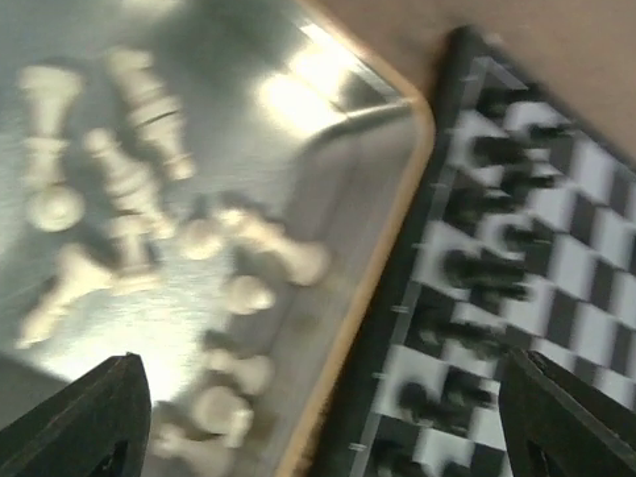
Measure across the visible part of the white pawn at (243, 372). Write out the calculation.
Physical span ≈ 2.6 cm
Endpoints: (207, 367), (271, 377)
Apparent span = √((271 - 207)² + (377 - 367)²) = 65 px
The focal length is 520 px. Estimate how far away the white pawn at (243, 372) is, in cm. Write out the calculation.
Distance = focal length · physical span / apparent span = 520 · 2.6 / 65 = 20.8 cm
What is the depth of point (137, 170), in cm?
18.8
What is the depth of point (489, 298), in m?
0.270
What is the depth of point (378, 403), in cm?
23.3
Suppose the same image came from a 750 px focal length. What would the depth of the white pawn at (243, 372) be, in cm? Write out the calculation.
Distance = focal length · physical span / apparent span = 750 · 2.6 / 65 = 30.0 cm
